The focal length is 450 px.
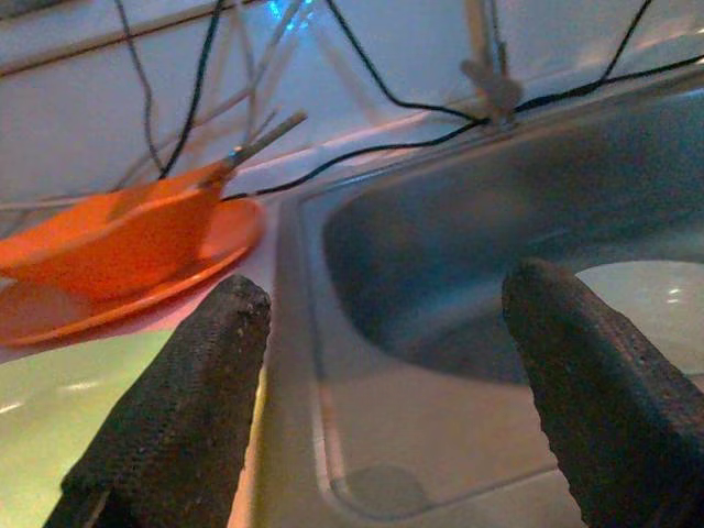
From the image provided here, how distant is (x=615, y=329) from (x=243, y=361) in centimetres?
6.4

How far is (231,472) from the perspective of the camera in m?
0.074

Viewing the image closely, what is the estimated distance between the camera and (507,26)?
51.1cm

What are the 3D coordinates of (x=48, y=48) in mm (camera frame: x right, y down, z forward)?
(-311, -220, 443)

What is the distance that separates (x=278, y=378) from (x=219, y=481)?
12.1 centimetres

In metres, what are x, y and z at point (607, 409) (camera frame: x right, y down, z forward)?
(0.038, 0.022, 0.065)

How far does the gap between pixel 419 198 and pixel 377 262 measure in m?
0.083

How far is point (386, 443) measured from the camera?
13.9 centimetres

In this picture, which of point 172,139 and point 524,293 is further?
point 172,139

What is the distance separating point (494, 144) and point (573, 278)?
418 millimetres

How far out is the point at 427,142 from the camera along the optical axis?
0.519m

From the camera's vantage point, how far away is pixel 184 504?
0.061 meters

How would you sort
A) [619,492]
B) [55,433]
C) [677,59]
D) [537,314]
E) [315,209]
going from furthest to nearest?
1. [677,59]
2. [315,209]
3. [55,433]
4. [537,314]
5. [619,492]

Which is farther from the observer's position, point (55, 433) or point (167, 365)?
point (55, 433)

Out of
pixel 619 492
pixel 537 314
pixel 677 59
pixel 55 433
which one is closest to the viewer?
pixel 619 492

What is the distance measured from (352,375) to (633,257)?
45.1 centimetres

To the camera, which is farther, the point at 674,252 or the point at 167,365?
the point at 674,252

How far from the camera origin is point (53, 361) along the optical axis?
0.240 metres

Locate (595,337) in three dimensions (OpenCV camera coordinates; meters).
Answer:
(0.039, 0.012, 0.070)

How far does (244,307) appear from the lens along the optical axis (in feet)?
0.288

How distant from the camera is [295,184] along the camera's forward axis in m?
0.518

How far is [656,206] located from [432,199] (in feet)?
0.843

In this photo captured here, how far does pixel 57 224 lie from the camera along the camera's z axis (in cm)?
37.9
